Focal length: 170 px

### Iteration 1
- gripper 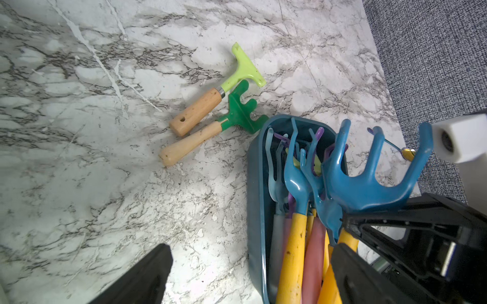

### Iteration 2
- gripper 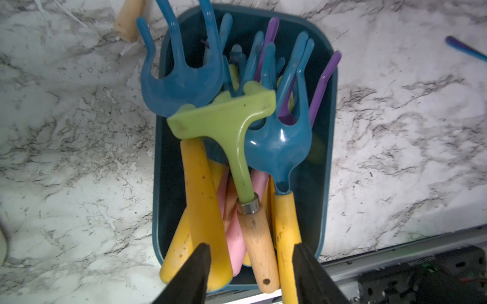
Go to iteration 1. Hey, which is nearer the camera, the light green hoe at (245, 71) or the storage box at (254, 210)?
The storage box

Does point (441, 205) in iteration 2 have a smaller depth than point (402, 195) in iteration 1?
No

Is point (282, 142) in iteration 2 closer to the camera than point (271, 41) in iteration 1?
Yes

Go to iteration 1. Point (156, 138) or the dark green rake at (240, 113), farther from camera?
The dark green rake at (240, 113)

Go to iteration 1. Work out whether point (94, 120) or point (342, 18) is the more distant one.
Point (342, 18)

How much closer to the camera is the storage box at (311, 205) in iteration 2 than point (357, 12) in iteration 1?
35.4 cm

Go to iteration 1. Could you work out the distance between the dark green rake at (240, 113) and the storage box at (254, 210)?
14.0 cm

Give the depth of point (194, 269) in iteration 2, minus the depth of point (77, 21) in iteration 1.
-13.6 cm

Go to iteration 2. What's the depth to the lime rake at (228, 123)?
11.3 cm

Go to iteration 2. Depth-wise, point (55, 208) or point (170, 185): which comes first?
Point (170, 185)

